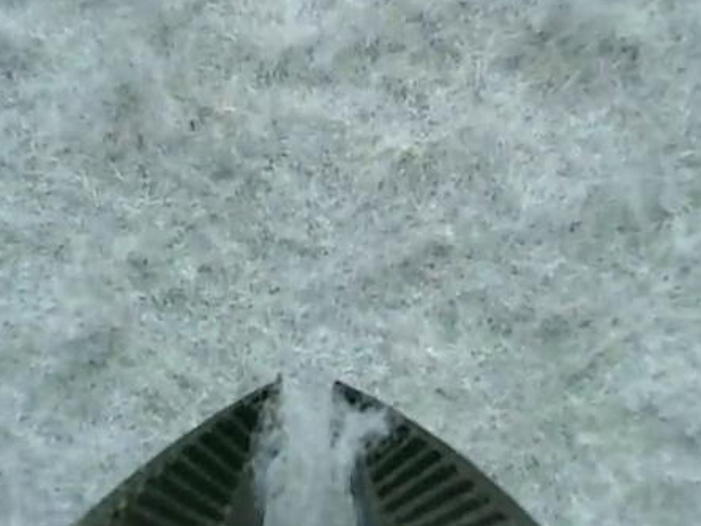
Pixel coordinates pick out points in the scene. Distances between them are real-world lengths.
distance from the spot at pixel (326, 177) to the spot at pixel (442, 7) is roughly 4.3cm
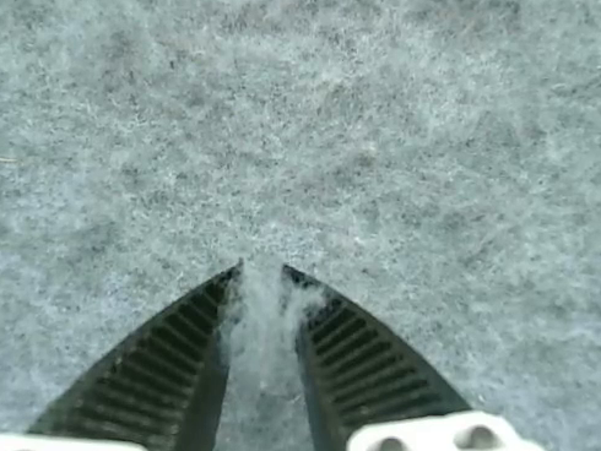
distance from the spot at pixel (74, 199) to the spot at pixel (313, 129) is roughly 6.4cm
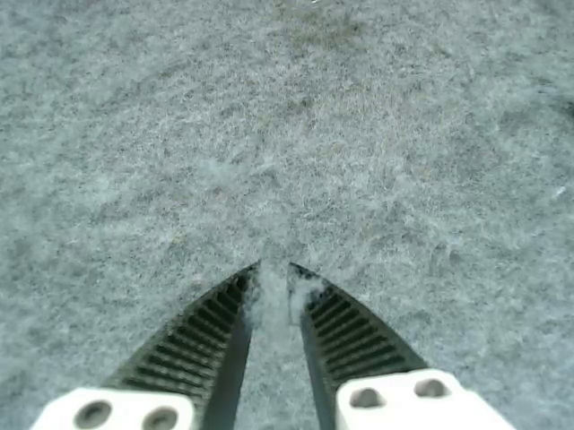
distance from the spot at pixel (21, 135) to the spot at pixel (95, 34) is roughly 6.0cm
